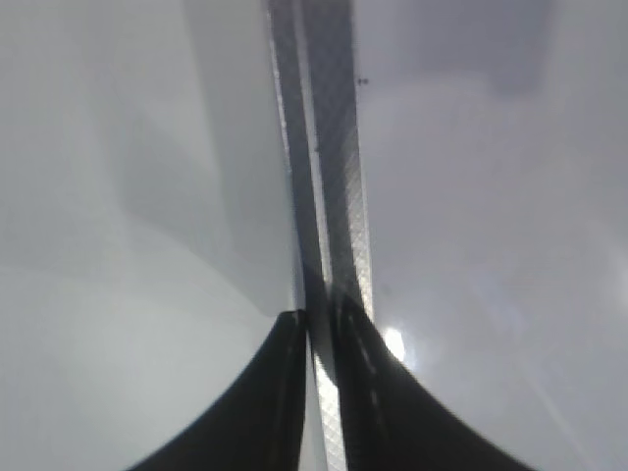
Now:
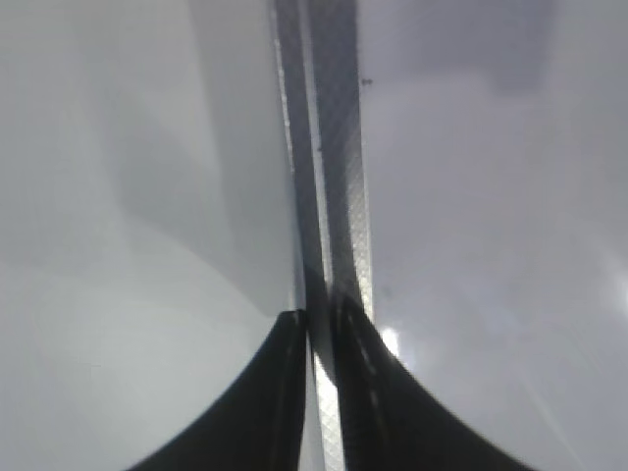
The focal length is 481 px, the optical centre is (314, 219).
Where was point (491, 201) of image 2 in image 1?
[494, 200]
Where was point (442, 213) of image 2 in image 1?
[444, 212]
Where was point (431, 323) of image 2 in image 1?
[435, 323]
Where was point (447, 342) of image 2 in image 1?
[452, 342]
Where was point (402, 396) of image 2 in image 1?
on the gripper
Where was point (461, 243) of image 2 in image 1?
[465, 243]
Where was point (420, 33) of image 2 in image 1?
[420, 31]
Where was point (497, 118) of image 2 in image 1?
[499, 116]
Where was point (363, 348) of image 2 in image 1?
on the gripper
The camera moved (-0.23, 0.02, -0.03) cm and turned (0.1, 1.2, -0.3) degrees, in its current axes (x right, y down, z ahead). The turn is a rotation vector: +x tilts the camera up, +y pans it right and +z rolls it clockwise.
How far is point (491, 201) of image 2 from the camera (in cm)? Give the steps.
Same point in image 1: (494, 200)
Lens distortion: small
Without the rotation = (494, 200) rotated by (-0.1, -1.2, 0.3) degrees = (483, 202)
Parallax in x = 483 - 491 = -8 px, too small to triangulate
Depth ~ 13.8 cm
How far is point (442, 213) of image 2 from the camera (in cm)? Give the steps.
Same point in image 1: (444, 212)
Lens distortion: small
Without the rotation = (444, 212) rotated by (-0.1, -1.2, 0.3) degrees = (433, 214)
Parallax in x = 433 - 442 = -9 px, too small to triangulate
Depth ~ 13.9 cm
